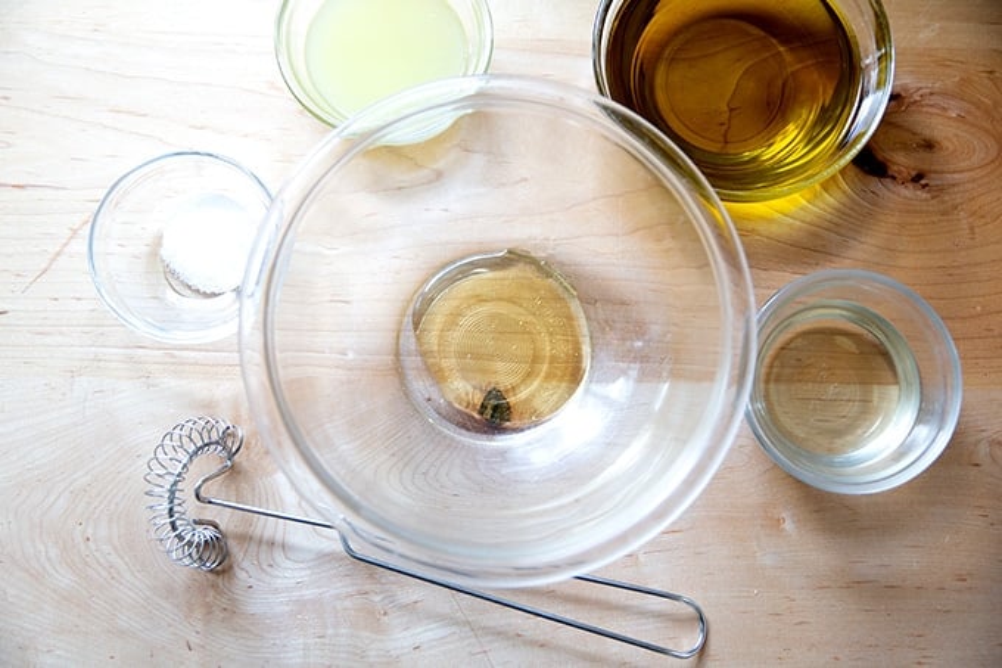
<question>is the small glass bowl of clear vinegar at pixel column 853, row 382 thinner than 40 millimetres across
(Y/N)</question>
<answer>N</answer>
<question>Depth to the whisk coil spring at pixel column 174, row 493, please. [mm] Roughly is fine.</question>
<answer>Looking through the camera, the whisk coil spring at pixel column 174, row 493 is about 508 millimetres away.</answer>
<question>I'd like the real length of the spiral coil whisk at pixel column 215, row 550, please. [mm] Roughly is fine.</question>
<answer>The length of the spiral coil whisk at pixel column 215, row 550 is about 220 millimetres.</answer>
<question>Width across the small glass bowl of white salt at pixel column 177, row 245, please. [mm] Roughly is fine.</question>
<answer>Measured across, the small glass bowl of white salt at pixel column 177, row 245 comes to 75 millimetres.</answer>
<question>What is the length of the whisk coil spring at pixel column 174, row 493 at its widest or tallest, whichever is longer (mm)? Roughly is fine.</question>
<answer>The maximum extent of the whisk coil spring at pixel column 174, row 493 is roughly 56 millimetres.</answer>
